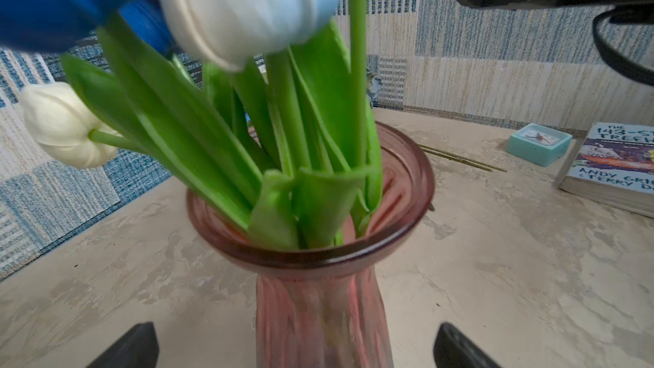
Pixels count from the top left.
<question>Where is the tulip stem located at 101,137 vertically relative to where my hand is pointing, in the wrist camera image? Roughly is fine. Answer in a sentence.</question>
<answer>Move 4 centimetres up.</answer>
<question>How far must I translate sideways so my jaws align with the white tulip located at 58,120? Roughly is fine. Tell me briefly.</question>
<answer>Estimate: 10 centimetres left.</answer>
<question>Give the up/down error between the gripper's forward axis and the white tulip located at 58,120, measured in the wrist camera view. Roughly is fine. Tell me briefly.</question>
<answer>Estimate: 5 centimetres up.</answer>
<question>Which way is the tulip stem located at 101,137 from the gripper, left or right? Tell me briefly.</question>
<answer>Left.</answer>
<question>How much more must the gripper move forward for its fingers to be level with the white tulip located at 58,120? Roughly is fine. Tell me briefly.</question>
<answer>Around 6 centimetres to go.</answer>
